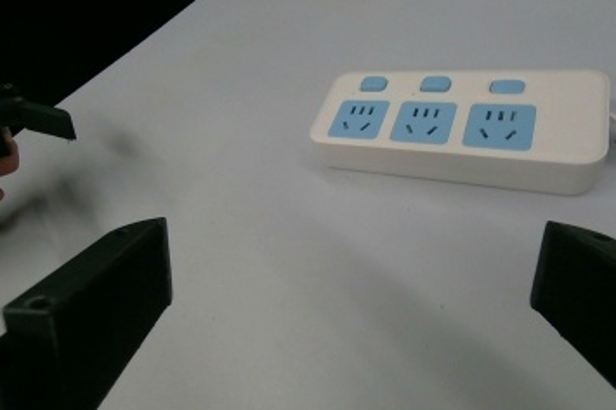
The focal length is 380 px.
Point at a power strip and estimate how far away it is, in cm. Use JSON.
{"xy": [505, 129], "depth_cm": 20.5}
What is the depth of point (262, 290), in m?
0.232
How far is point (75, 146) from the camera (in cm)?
41.0
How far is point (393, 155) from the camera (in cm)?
22.9
